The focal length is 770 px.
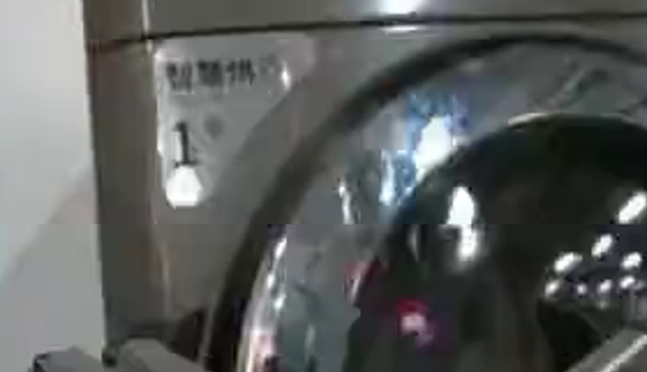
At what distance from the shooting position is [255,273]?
53.9 cm

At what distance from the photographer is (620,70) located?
634mm

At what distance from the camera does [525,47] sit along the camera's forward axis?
24.33 inches

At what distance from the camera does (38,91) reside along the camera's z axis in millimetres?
1199

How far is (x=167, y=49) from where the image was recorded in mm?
557

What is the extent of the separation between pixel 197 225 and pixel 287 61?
14.1 cm

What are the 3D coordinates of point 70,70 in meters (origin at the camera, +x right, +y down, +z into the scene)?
(-0.403, -0.185, 1.219)

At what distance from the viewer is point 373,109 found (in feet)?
1.920

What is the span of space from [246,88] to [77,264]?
707 mm

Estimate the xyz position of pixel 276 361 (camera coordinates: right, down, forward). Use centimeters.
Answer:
(-3.2, 12.1, 53.6)

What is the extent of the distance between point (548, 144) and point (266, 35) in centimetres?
24.8

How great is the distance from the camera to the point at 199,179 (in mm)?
543

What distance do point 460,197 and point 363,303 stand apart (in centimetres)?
11.7

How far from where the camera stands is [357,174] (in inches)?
22.91

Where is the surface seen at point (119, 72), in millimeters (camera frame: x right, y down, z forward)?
(-149, -83, 559)

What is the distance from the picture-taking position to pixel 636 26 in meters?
0.657

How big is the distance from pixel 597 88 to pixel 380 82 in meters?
0.187

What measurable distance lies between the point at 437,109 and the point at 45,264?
0.774 meters
